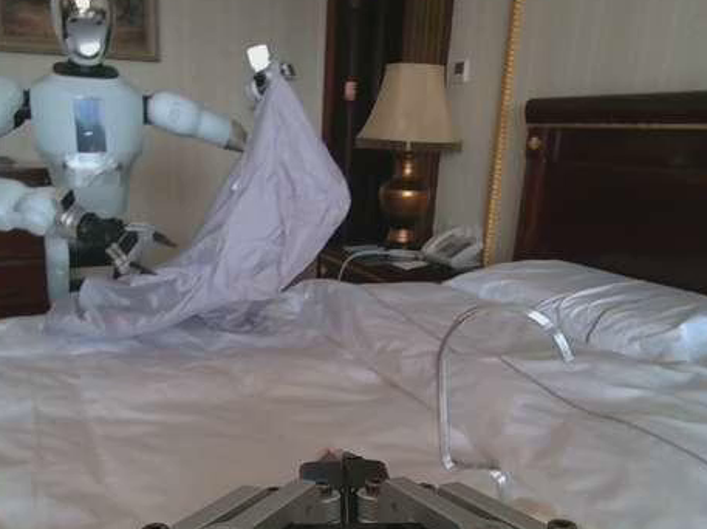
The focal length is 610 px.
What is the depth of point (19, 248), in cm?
278.5
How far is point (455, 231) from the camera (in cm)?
240.0
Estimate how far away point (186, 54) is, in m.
3.268
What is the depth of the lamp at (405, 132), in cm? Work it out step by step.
True size ~ 60.5 cm
Opposite edges: (390, 64), (423, 213)
Apparent size = sqrt((423 - 390)**2 + (213 - 64)**2) = 153 px
Depth = focal length * true size / apparent size = 610 * 60.5 / 153 = 241.2 cm
